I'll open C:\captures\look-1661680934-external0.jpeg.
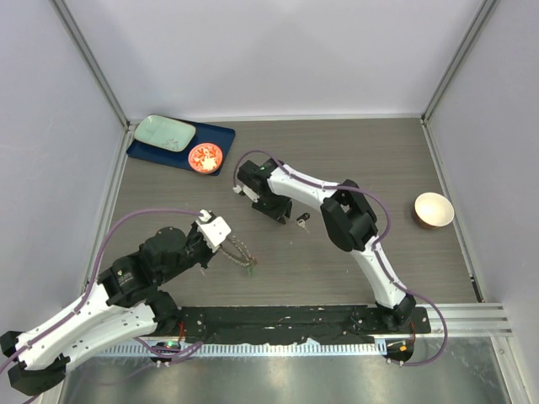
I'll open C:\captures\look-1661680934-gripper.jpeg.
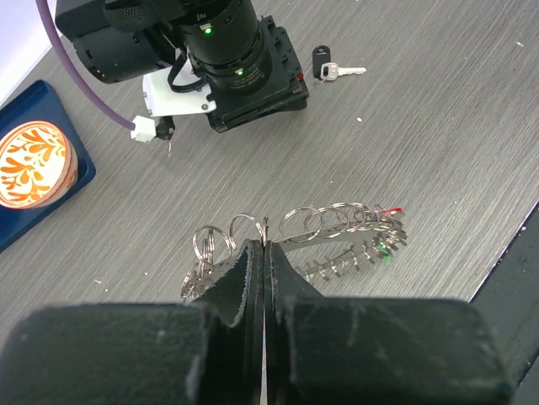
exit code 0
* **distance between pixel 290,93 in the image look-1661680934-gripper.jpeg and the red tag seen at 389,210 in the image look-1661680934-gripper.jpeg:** 15 cm
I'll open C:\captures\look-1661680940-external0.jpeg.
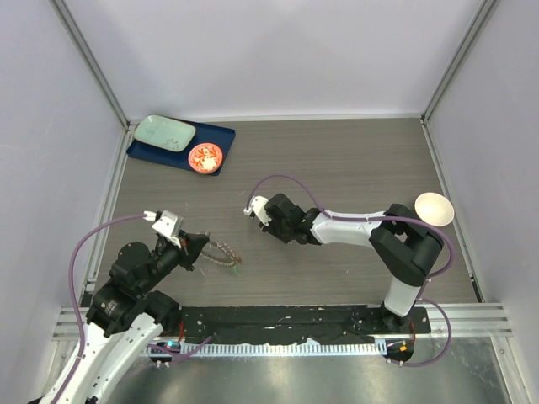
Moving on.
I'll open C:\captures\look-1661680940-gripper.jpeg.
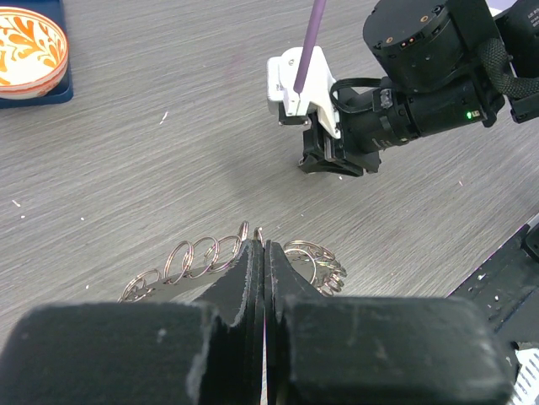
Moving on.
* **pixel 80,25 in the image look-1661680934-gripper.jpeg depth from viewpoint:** 20 cm
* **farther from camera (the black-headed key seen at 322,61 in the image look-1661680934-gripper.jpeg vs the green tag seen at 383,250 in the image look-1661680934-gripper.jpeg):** The black-headed key
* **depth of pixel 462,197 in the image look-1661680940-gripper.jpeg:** 46 cm
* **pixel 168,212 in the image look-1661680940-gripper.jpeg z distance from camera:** 36 cm
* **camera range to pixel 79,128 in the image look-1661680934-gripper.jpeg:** 47 cm
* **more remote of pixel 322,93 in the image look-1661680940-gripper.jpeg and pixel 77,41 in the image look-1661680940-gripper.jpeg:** Pixel 77,41 in the image look-1661680940-gripper.jpeg
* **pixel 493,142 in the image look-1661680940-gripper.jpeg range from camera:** 52 cm
